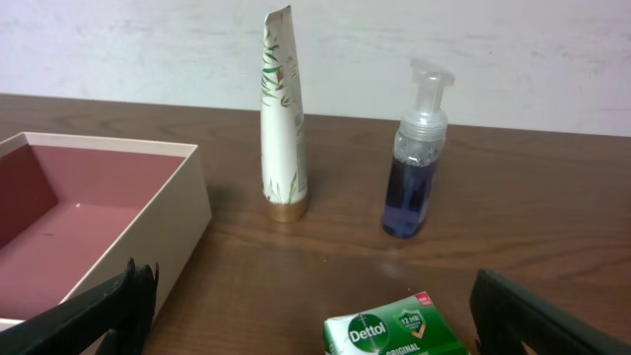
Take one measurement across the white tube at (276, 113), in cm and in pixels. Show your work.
Actual size ≈ 4.2 cm
Edge pixels: (260, 115), (303, 112)
Size in the image = √((303 - 260)² + (115 - 112)²) = 43 px
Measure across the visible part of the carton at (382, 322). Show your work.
Actual size ≈ 7.8 cm
Edge pixels: (324, 322), (447, 322)
Size in the image = 447 - 324 = 123 px
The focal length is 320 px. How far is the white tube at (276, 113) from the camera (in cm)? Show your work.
Distance = focal length · actual size / size in the image = 320 · 4.2 / 43 = 31.3 cm
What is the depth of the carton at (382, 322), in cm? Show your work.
Distance = focal length · actual size / size in the image = 320 · 7.8 / 123 = 20.3 cm
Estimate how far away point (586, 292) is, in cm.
28.4
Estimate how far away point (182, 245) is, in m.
0.293
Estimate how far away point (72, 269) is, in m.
0.294
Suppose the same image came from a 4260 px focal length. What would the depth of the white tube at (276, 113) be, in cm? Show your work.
Distance = focal length · actual size / size in the image = 4260 · 4.2 / 43 = 416.1 cm
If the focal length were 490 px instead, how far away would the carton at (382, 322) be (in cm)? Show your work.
Distance = focal length · actual size / size in the image = 490 · 7.8 / 123 = 31.1 cm
